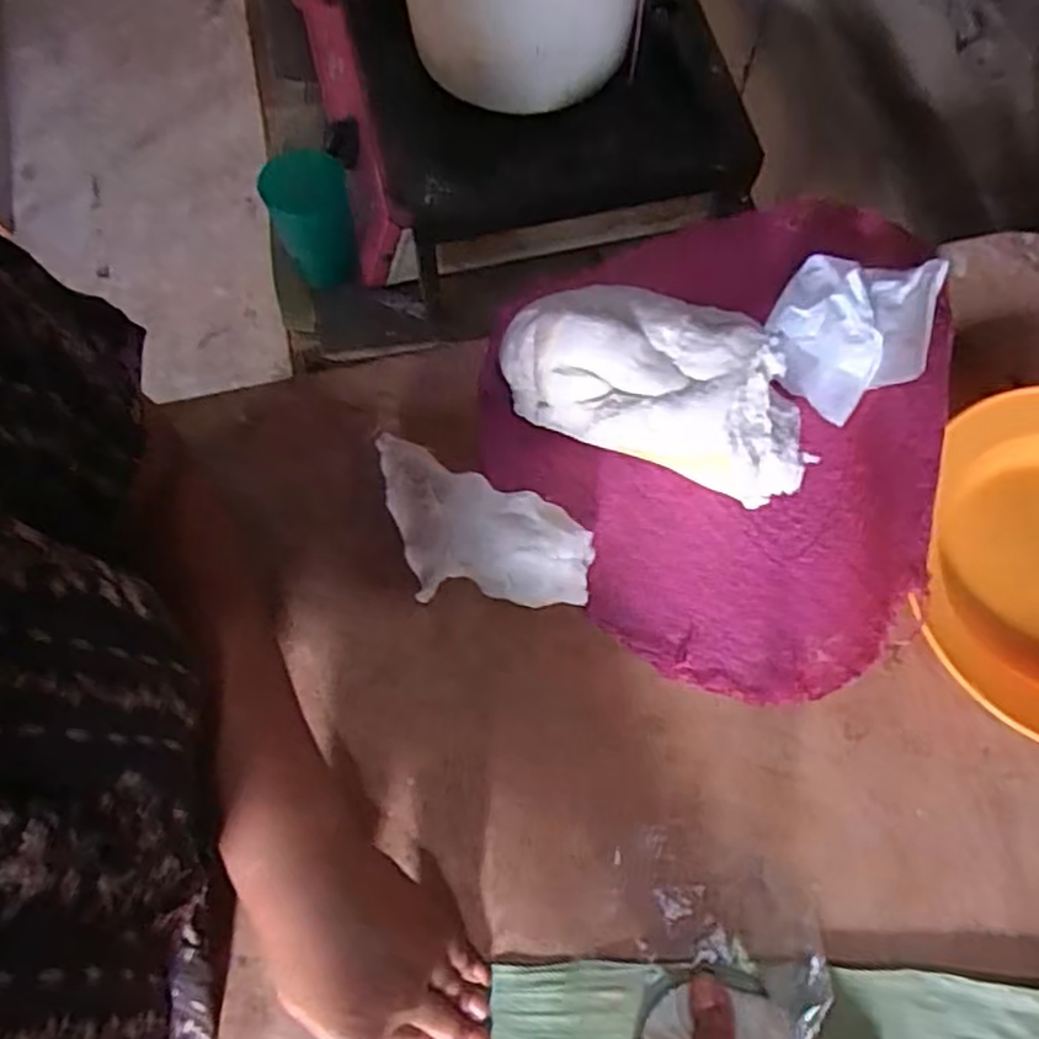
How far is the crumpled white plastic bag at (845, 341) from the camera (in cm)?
50.7
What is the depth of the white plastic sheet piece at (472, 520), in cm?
47.5
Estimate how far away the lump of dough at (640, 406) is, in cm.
48.6
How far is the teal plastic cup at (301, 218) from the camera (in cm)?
74.9
